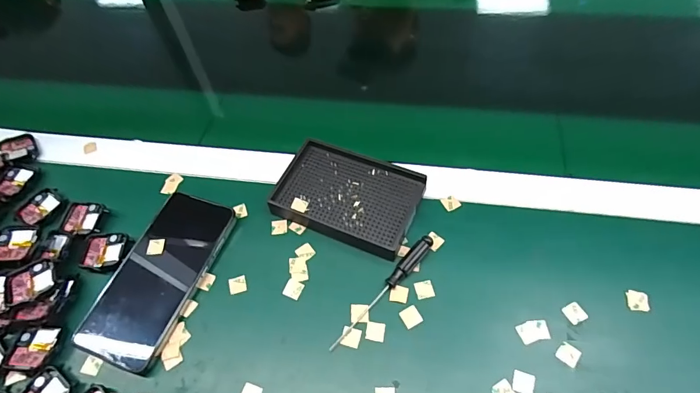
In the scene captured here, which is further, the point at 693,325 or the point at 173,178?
the point at 173,178

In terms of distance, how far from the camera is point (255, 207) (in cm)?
42.8

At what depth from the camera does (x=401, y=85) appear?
121.5cm

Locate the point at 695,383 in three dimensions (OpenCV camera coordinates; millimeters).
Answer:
(267, 144, 313)

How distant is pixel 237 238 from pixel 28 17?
4.655 ft

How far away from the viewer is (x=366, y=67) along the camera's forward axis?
1.195m

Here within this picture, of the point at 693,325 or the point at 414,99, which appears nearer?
the point at 693,325

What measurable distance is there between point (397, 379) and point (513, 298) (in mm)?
123

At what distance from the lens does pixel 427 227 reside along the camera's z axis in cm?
39.8

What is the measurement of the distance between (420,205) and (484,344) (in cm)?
14.2

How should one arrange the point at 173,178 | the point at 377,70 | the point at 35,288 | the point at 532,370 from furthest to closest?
the point at 377,70, the point at 173,178, the point at 35,288, the point at 532,370

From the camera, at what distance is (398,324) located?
34.8 centimetres

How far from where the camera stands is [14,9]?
1.223m

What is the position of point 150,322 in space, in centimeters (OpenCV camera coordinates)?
(-17.4, 11.0, 35.4)

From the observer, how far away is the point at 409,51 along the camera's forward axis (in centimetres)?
116.1

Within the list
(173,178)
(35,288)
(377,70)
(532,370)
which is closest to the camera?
(532,370)

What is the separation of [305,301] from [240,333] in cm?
6.2

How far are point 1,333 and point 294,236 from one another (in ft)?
0.889

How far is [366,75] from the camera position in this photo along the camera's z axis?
3.953 feet

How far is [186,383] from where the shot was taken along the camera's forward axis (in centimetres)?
33.4

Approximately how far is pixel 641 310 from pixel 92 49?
83.22 inches

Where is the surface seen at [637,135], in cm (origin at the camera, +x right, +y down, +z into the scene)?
(32.2, -6.8, 45.4)

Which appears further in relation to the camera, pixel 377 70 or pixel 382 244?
pixel 377 70
